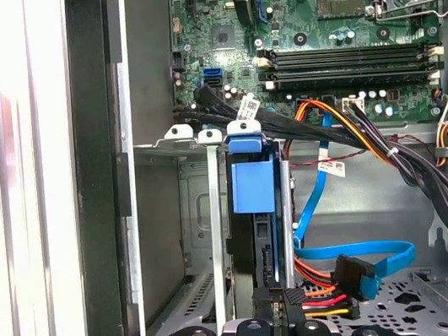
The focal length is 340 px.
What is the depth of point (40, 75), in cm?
34.7
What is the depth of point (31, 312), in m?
0.354
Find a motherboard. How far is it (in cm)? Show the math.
Pixel: (288, 36)
Endpoints: (172, 45), (439, 45)
Size in the image = 439 - 172 = 267 px
True size ≈ 23.9 cm
Distance from the camera = focal length · true size / size in the image = 340 · 23.9 / 267 = 30.4 cm
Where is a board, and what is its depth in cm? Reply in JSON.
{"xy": [211, 38], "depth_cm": 31.2}
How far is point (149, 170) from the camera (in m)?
0.247
